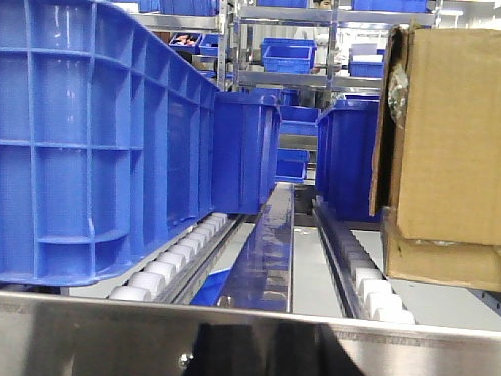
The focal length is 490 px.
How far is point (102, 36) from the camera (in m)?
0.276
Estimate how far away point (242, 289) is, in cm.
31.0
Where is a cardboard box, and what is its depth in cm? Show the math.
Pixel: (479, 170)
Endpoints: (478, 30), (478, 288)
Apparent size = 288 - 30 = 258 px
Real size ≈ 18.9 cm
Depth = focal length × real size / apparent size = 490 × 18.9 / 258 = 35.9 cm
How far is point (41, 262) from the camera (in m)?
0.282
